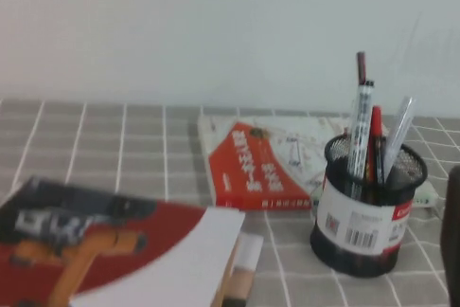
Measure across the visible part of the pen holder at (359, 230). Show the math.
True size ≈ 7.6 cm
Edge pixels: (319, 200), (408, 215)
Apparent size = √((408 − 319)² + (215 − 200)²) = 90 px
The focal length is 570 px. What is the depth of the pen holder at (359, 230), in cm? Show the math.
Depth = focal length × true size ÷ apparent size = 570 × 7.6 ÷ 90 = 48.1 cm
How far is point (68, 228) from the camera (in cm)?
49.0
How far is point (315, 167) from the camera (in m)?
0.622
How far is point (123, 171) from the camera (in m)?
0.595
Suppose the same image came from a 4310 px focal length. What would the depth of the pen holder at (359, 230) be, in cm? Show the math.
Depth = focal length × true size ÷ apparent size = 4310 × 7.6 ÷ 90 = 364.0 cm
